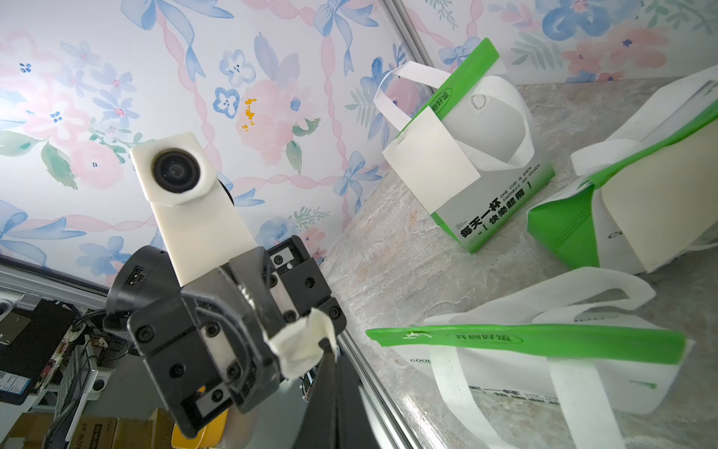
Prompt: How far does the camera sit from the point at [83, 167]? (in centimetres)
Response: About 51.3cm from the camera.

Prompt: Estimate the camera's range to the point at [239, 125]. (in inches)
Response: The camera is 24.0in from the point at [239, 125].

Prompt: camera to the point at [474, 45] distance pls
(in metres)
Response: I'd estimate 0.627m.

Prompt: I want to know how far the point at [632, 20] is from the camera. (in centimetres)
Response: Close to 40.9cm.

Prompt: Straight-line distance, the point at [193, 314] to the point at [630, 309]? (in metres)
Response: Around 0.315m.

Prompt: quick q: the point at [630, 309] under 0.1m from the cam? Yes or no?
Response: No

